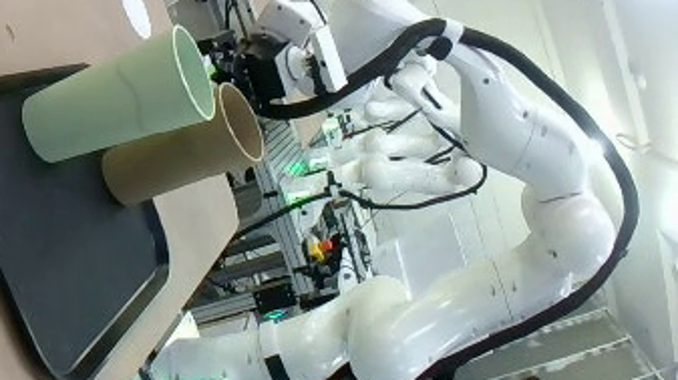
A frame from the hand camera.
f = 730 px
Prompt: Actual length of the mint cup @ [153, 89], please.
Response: 172 mm

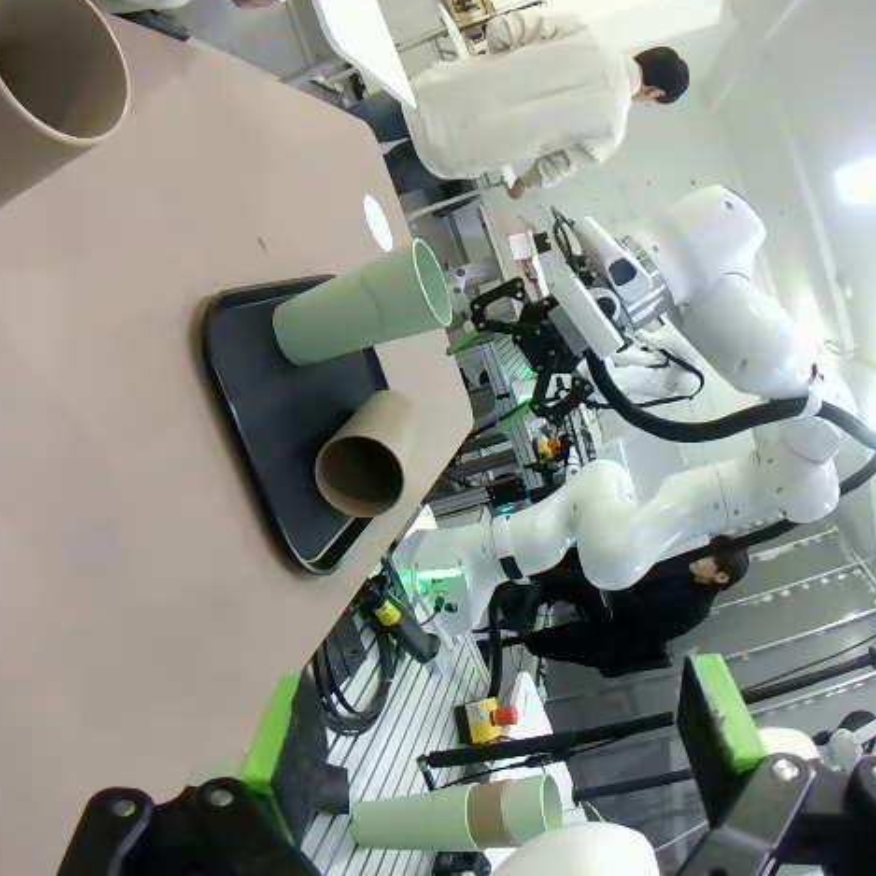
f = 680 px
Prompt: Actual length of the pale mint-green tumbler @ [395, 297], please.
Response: 171 mm

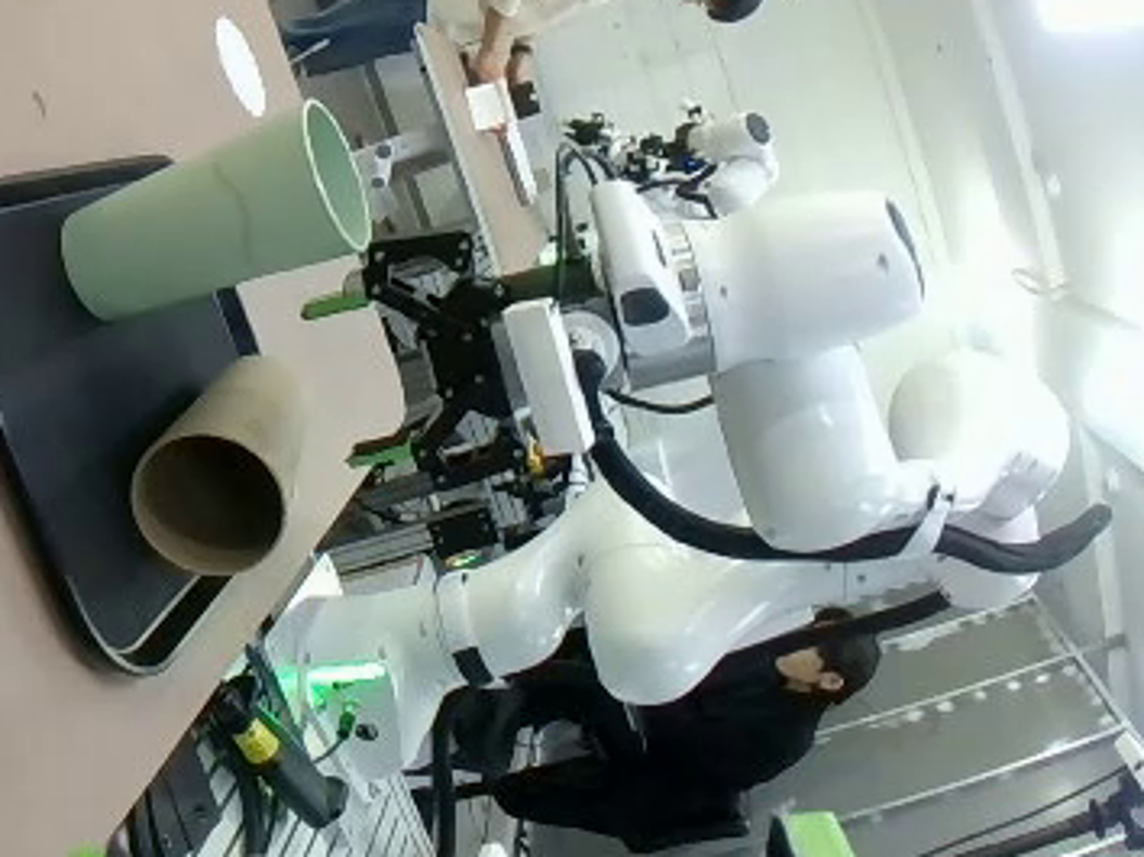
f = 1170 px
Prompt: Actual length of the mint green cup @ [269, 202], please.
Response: 173 mm

